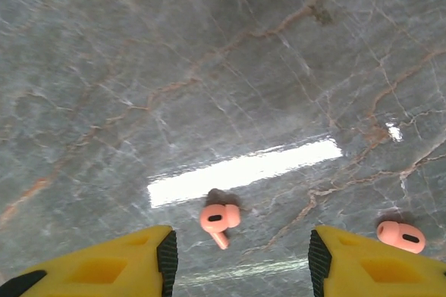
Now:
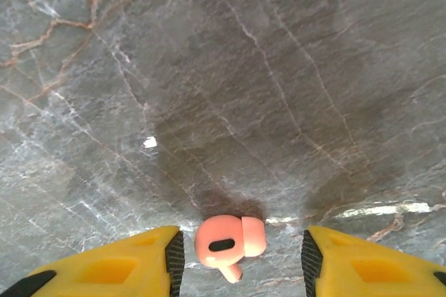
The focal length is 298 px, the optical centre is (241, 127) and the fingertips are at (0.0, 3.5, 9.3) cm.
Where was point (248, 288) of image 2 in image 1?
[235, 258]
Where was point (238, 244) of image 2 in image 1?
[224, 218]
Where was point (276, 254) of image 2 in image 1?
[249, 230]
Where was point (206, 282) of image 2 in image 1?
[209, 256]
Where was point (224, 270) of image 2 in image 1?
[216, 235]
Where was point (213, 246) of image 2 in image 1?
[211, 219]
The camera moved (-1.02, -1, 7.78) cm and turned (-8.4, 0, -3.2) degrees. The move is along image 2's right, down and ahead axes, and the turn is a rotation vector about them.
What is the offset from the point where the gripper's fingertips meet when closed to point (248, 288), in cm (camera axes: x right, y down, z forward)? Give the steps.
In image 1: (235, 258)
Lens distortion: small
Corrected for the turn = (235, 258) rotated by (8.4, 0, 3.2) degrees = (230, 208)
Parallax in y = 208 − 288 = -80 px
Pixels from centre = 208 − 127 = 81 px
Depth = (focal length × move down − pixels from centre × move ahead) ÷ parallax = (298 × (-1) − 81 × 7.78) ÷ (-80) = (-298 − 630.18) ÷ (-80) = -928.18 ÷ (-80) = 11.6 cm
Right of the camera = (x − centre x) × depth ÷ focal length = (248 − 241) × 11.6 ÷ 298 = 0.3 cm
Down from the camera = (y − centre y) × depth ÷ focal length = (288 − 127) × 11.6 ÷ 298 = 6.3 cm
Offset = (right, down, depth) − fingertips = (0.3, 6.3, 11.6) − (0.0, 3.5, 9.3) = (0.3, 2.8, 2.3) cm
Would the fingertips close on that exact spot? no
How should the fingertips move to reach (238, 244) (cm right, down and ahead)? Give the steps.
In image 1: (224, 218)
Lens distortion: small
Corrected for the turn = (224, 218) rotated by (8.4, 0, 3.2) degrees = (221, 171)
Parallax in y = 171 − 244 = -73 px
Pixels from centre = 171 − 127 = 44 px
Depth = (focal length × move down − pixels from centre × move ahead) ÷ parallax = (298 × (-1) − 44 × 7.78) ÷ (-73) = (-298 − 342.32) ÷ (-73) = -640.32 ÷ (-73) = 8.8 cm
Right of the camera = (x − centre x) × depth ÷ focal length = (238 − 241) × 8.8 ÷ 298 = -0.1 cm
Down from the camera = (y − centre y) × depth ÷ focal length = (244 − 127) × 8.8 ÷ 298 = 3.5 cm
Offset = (right, down, depth) − fingertips = (-0.1, 3.5, 8.8) − (0.0, 3.5, 9.3) = (-0.1, 0.0, -0.5) cm
Would the fingertips close on that exact spot? yes
